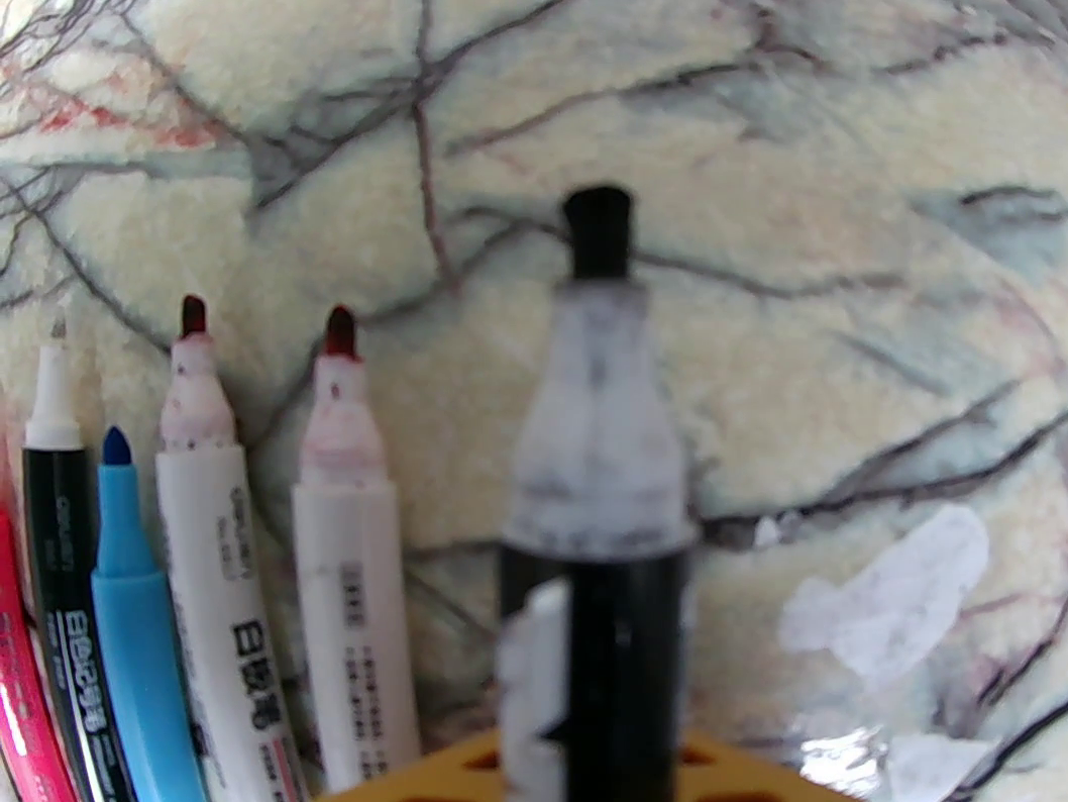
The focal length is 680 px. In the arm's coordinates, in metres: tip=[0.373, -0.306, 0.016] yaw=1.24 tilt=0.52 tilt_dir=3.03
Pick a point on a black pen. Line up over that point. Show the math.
Black pen: at (606, 542)
Where the gripper would land: (557, 711)
Error right in the picture ~ 0.010 m
Error up in the picture ~ 0.036 m
Picture right, in the arm's axes = (cos(yaw), sin(yaw)) = (cos(1.24), sin(1.24)) = (0.325, 0.946)
Picture up, in the arm's axes = (-sin(yaw), cos(yaw)) = (-0.946, 0.325)
Move = error right * picture right + error up * picture up = 0.010 * (0.325, 0.946) + 0.036 * (-0.946, 0.325) = (-0.031, 0.021) m
New position = tip + move = (0.373, -0.306) + (-0.031, 0.021) = (0.342, -0.285) m
Distance to move = sqrt((-0.031)**2 + 0.021**2) = 0.037 m
Lined up before moving (within 0.02 m)? 0.037 >= 0.02, so no
